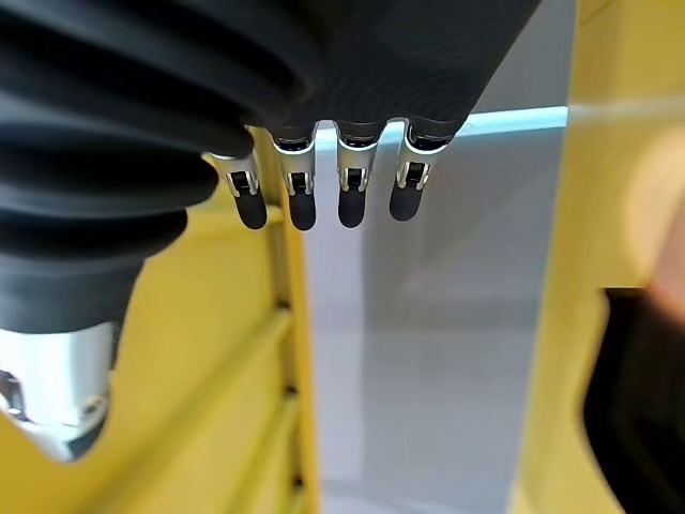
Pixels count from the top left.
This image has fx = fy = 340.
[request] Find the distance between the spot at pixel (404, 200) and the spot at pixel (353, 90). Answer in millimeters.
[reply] ~84 millimeters
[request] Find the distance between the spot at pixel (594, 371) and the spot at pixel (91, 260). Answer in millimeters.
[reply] ~342 millimeters
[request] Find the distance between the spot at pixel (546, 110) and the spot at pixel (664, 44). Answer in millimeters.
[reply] ~288 millimeters
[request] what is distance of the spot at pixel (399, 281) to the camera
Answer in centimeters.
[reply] ~64.9 centimeters
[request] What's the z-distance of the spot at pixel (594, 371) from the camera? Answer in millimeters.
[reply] ~272 millimeters
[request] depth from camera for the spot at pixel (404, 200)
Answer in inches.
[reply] ~6.2 inches
